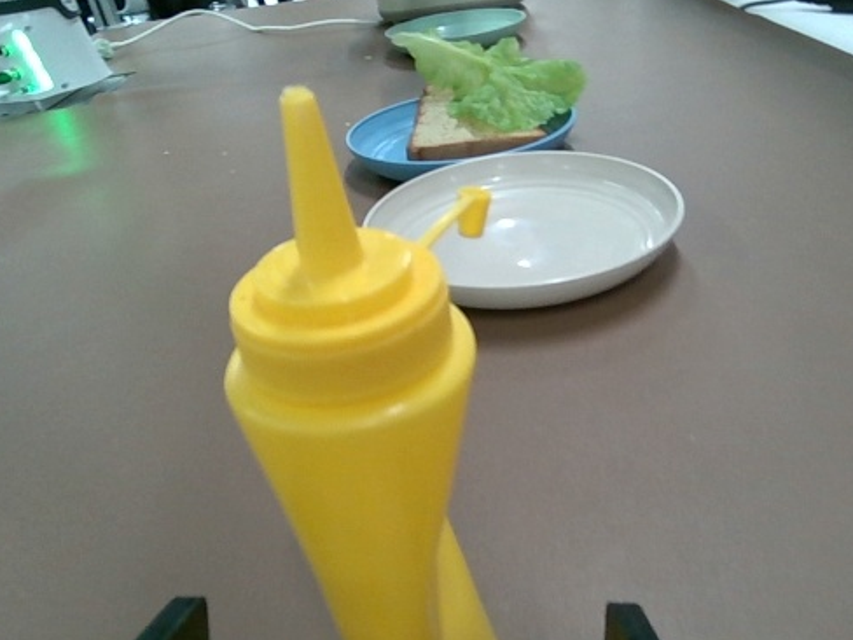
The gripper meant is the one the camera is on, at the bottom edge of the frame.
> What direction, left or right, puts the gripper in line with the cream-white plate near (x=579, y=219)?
right
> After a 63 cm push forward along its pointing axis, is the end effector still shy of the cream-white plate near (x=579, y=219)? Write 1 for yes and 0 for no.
0
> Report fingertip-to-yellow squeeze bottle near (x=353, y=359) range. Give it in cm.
8.6 cm
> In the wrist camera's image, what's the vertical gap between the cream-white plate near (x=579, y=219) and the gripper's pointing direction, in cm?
up: 12.5 cm
